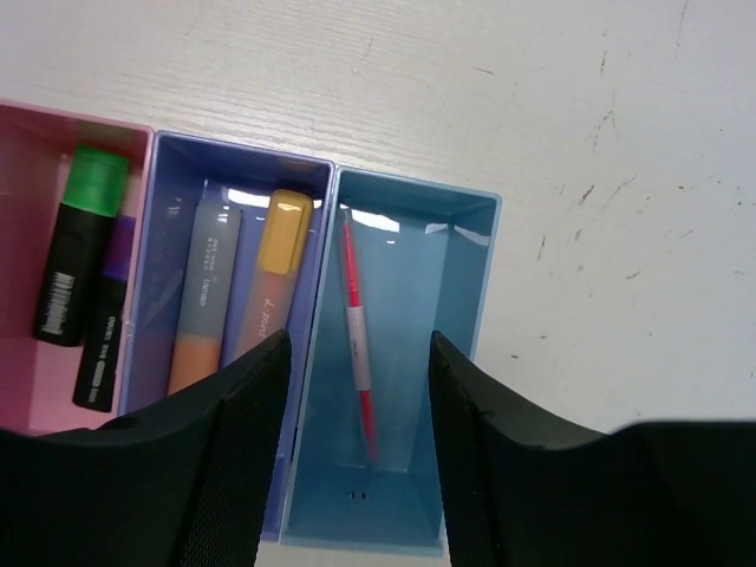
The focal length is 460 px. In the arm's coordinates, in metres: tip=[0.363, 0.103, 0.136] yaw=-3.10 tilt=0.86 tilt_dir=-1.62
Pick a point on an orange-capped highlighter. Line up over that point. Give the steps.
Orange-capped highlighter: pixel (278, 284)
Where the gripper would land: (345, 313)
Offset right in the image ≈ -0.036 m
Offset up in the image ≈ 0.018 m
Image right, in the arm's axes = (cos(yaw), sin(yaw)) = (cos(-3.10), sin(-3.10)) = (-0.999, -0.042)
Image up, in the arm's axes = (-sin(yaw), cos(yaw)) = (0.042, -0.999)
Move = offset right * image right + offset up * image up = -0.036 * (-0.999, -0.042) + 0.018 * (0.042, -0.999) = (0.037, -0.016) m
New position = tip + move = (0.363, 0.103) + (0.037, -0.016) = (0.400, 0.087) m
Distance to move = sqrt(0.037^2 + (-0.016)^2) = 0.040 m
Already lined up (within 0.02 m)? 0.040 >= 0.02, so no
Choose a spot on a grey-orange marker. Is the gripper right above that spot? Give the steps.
Grey-orange marker: pixel (207, 313)
Where the gripper would land: (345, 313)
Offset right in the image ≈ -0.073 m
Offset up in the image ≈ 0.001 m
Image right, in the arm's axes = (cos(yaw), sin(yaw)) = (cos(-3.10), sin(-3.10)) = (-0.999, -0.042)
Image up, in the arm's axes = (-sin(yaw), cos(yaw)) = (0.042, -0.999)
Move = offset right * image right + offset up * image up = -0.073 * (-0.999, -0.042) + 0.001 * (0.042, -0.999) = (0.073, 0.002) m
New position = tip + move = (0.363, 0.103) + (0.073, 0.002) = (0.436, 0.105) m
Distance to move = sqrt(0.073^2 + 0.002^2) = 0.073 m
Lined up (within 0.02 m)? 0.073 >= 0.02, so no
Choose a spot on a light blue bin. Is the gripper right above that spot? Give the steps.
Light blue bin: pixel (467, 307)
Where the gripper would land: (345, 313)
Offset right in the image ≈ 0.056 m
Offset up in the image ≈ 0.007 m
Image right, in the arm's axes = (cos(yaw), sin(yaw)) = (cos(-3.10), sin(-3.10)) = (-0.999, -0.042)
Image up, in the arm's axes = (-sin(yaw), cos(yaw)) = (0.042, -0.999)
Move = offset right * image right + offset up * image up = 0.056 * (-0.999, -0.042) + 0.007 * (0.042, -0.999) = (-0.056, -0.009) m
New position = tip + move = (0.363, 0.103) + (-0.056, -0.009) = (0.307, 0.094) m
Distance to move = sqrt((-0.056)^2 + (-0.009)^2) = 0.057 m
Lined up (within 0.02 m)? 0.057 >= 0.02, so no
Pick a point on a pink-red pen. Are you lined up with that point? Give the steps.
Pink-red pen: pixel (358, 343)
Where the gripper would land: (345, 313)
Offset right in the image ≈ 0.007 m
Offset up in the image ≈ -0.016 m
Image right, in the arm's axes = (cos(yaw), sin(yaw)) = (cos(-3.10), sin(-3.10)) = (-0.999, -0.042)
Image up, in the arm's axes = (-sin(yaw), cos(yaw)) = (0.042, -0.999)
Move = offset right * image right + offset up * image up = 0.007 * (-0.999, -0.042) + (-0.016) * (0.042, -0.999) = (-0.008, 0.016) m
New position = tip + move = (0.363, 0.103) + (-0.008, 0.016) = (0.355, 0.119) m
Distance to move = sqrt((-0.008)^2 + 0.016^2) = 0.018 m
Lined up (within 0.02 m)? 0.018 < 0.02, so yes
